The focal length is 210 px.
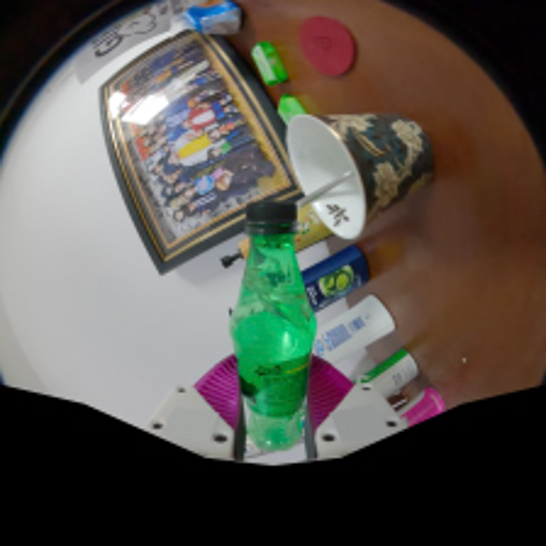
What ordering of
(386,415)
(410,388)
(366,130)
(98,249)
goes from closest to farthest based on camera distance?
(386,415) → (366,130) → (410,388) → (98,249)

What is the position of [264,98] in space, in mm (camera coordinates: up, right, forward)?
(318, -16, 293)

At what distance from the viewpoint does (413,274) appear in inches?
8.50

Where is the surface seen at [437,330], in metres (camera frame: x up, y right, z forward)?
(-0.072, 0.203, 0.197)

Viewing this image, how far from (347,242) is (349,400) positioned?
0.323 meters

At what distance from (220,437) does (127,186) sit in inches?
18.05

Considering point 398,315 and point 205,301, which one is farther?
point 205,301

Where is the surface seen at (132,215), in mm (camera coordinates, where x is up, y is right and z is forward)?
(114, -284, 351)

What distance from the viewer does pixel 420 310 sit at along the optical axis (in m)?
0.225

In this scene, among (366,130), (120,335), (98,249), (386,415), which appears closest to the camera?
(386,415)

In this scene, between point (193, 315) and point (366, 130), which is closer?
point (366, 130)

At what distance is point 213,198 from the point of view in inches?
14.58

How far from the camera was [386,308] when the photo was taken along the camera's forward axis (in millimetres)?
326

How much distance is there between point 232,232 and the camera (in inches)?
14.72

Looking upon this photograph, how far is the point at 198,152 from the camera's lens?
1.109 ft

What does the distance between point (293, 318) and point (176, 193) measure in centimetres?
37.7

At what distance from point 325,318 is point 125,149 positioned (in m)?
0.629

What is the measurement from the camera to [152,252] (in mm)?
380

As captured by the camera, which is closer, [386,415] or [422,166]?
[386,415]

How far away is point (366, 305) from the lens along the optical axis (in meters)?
0.342

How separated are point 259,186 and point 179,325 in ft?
1.263

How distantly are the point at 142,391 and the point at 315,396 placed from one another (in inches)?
29.00

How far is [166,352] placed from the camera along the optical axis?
0.511 m
